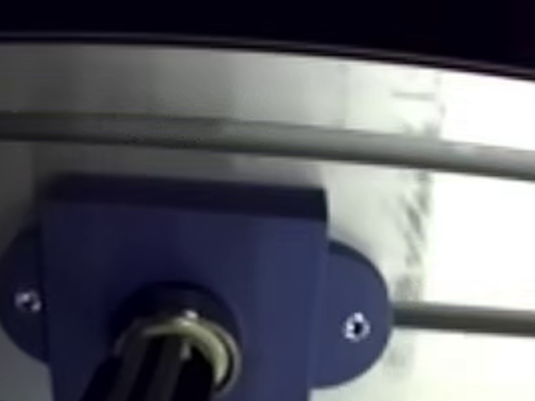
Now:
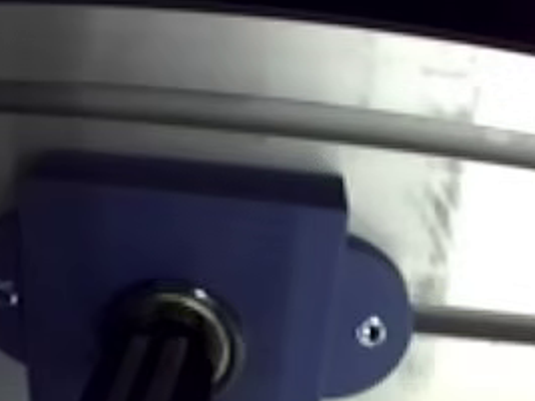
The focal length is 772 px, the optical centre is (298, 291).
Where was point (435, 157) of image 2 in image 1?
[407, 169]
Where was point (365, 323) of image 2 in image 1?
[349, 320]
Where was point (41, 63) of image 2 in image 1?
[51, 96]
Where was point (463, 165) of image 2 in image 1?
[433, 176]
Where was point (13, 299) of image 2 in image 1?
[36, 307]
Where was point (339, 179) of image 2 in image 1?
[321, 192]
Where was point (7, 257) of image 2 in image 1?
[29, 269]
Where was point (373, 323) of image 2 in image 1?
[357, 320]
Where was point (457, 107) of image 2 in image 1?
[425, 124]
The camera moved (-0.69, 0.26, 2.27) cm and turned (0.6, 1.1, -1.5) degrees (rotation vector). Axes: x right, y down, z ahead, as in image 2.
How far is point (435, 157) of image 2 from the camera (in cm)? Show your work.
Match in image 1: (407, 169)
Lens distortion: small
Without the rotation = (407, 169) rotated by (-0.6, -1.1, 1.5) degrees = (395, 180)
Parallax in x = 395 - 435 = -40 px
Pixels from centre = 395 - 298 = 97 px
Depth = (focal length · move right - pixels from centre · move ahead) / parallax = (772 · (-0.69) - 97 · 2.27) / (-40) = (-532.68 - 220.19) / (-40) = -752.87 / (-40) = 18.8 cm
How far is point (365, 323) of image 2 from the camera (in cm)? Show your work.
Match in image 1: (349, 320)
Lens distortion: small
Without the rotation = (349, 320) rotated by (-0.6, -1.1, 1.5) degrees = (333, 329)
Parallax in x = 333 - 365 = -32 px
Pixels from centre = 333 - 298 = 35 px
Depth = (focal length · move right - pixels from centre · move ahead) / parallax = (772 · (-0.69) - 35 · 2.27) / (-32) = (-532.68 - 79.45) / (-32) = -612.13 / (-32) = 19.1 cm
